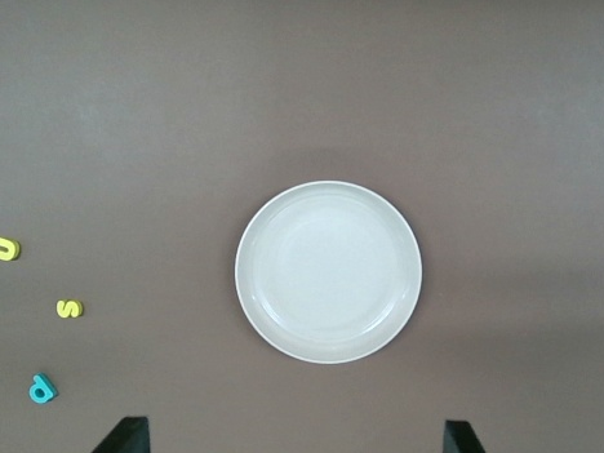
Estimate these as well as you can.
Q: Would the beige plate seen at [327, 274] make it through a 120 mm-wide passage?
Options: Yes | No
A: No
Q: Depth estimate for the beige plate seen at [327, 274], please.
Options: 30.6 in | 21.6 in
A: 21.6 in
